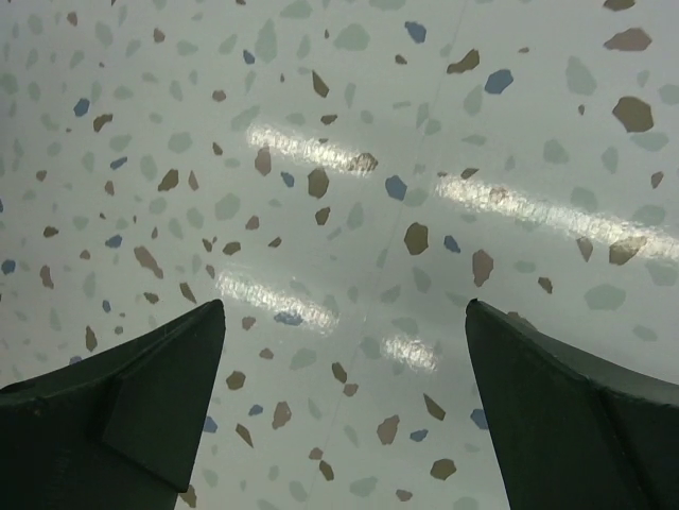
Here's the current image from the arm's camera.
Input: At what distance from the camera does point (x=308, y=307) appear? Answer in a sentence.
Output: In this image, the depth of point (x=308, y=307) is roughly 26.9 centimeters.
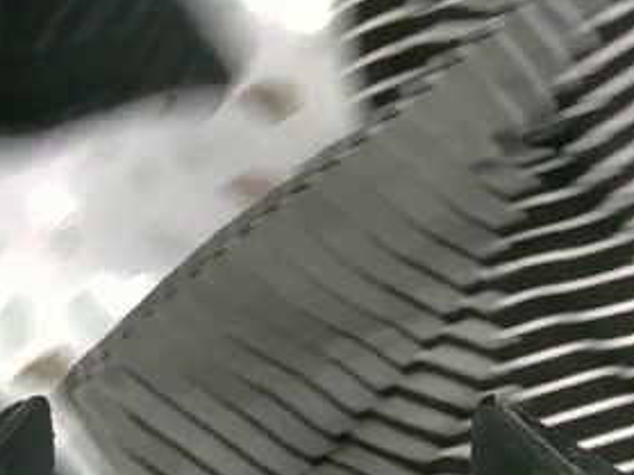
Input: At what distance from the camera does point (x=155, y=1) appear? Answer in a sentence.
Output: In this image, the depth of point (x=155, y=1) is roughly 18.3 centimeters.
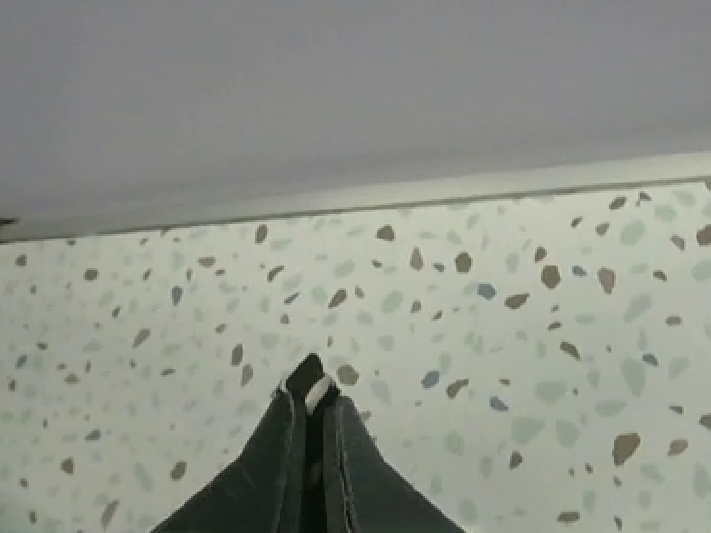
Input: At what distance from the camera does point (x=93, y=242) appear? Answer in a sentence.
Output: In this image, the depth of point (x=93, y=242) is roughly 80.9 centimeters.
